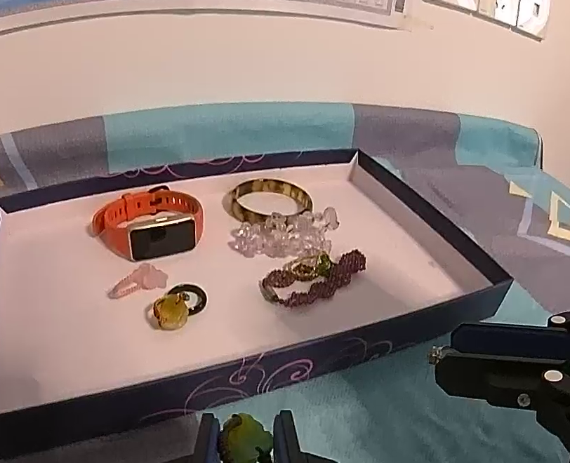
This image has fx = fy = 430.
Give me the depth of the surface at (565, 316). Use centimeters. About 15.5 cm.
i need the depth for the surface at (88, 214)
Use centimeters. Its depth is about 28.6 cm.
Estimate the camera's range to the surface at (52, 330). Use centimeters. It's about 19.8 cm away.
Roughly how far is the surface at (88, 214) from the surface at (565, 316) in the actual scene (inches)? Close to 11.6 in.
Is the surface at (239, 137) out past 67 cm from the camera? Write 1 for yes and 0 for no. 0
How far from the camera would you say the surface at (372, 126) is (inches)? That's 18.4 in.
